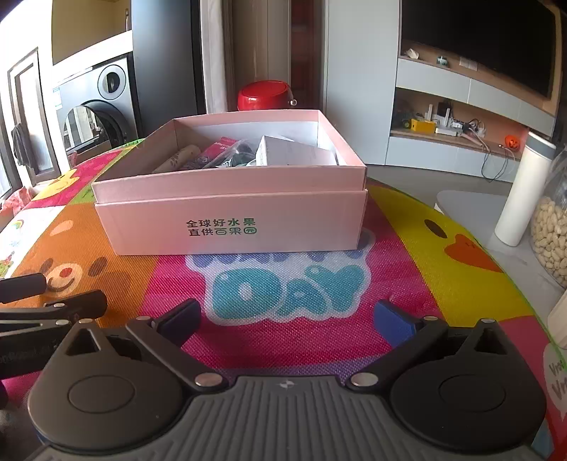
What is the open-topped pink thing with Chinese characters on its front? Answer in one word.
Box
How distant is the glossy red pot located at [264, 95] from the spot at pixel [75, 229]? Report lengths in centimetres.
roughly 99.4 centimetres
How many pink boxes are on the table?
Just one
Depth check: is the glossy red pot located at [264, 95] in front of the matt pink cardboard box located at [230, 216] from the camera's point of view? Reply YES or NO.
NO
Let me know the depth of the spot at pixel [122, 118]. Report lengths in centimetres.
roughly 102.3 centimetres
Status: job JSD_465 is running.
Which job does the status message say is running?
The job that is running is JSD_465.
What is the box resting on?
A colourful patterned tablecloth
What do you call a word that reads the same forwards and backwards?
A palindrome
From the viewpoint of this shot, is the spot at pixel [177, 364] under 10 centimetres away? Reply YES or NO.
YES
